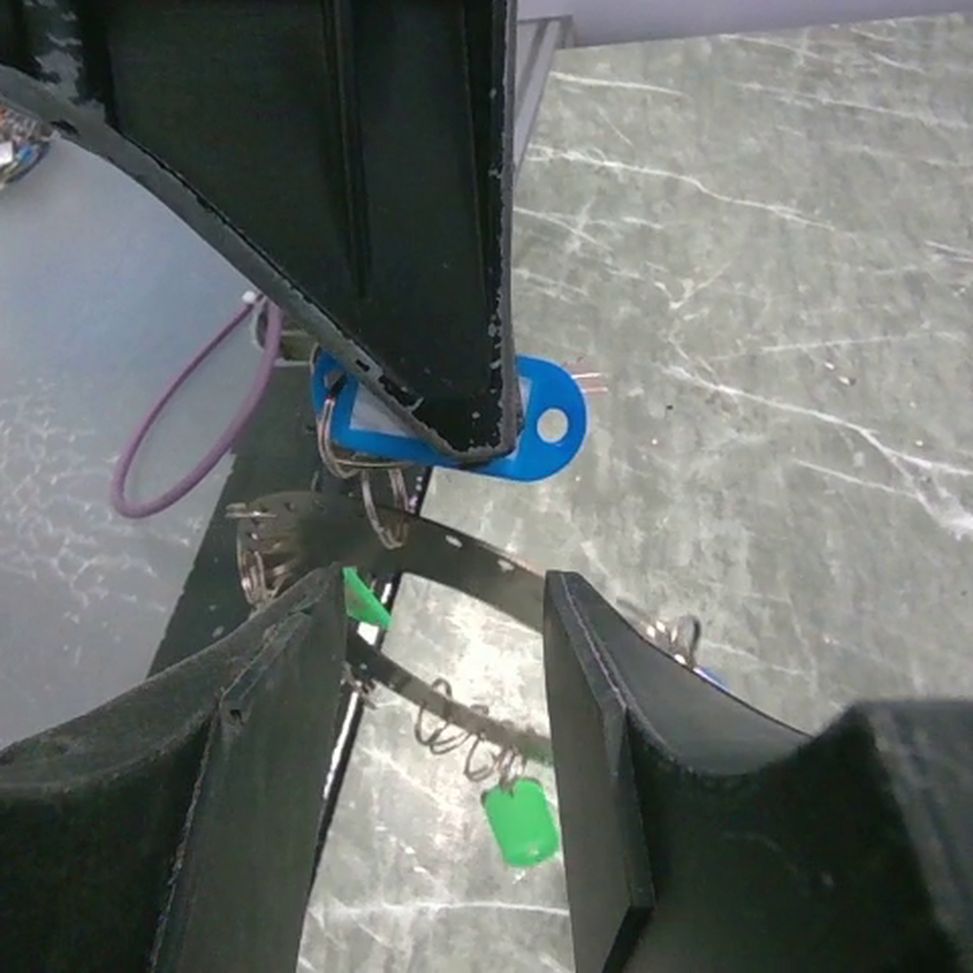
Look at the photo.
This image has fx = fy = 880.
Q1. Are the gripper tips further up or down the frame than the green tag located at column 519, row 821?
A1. Up.

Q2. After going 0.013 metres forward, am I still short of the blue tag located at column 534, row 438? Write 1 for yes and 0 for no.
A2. 1

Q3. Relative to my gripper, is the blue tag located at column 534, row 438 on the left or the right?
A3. Right.

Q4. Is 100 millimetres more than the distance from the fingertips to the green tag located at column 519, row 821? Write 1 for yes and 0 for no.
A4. 0

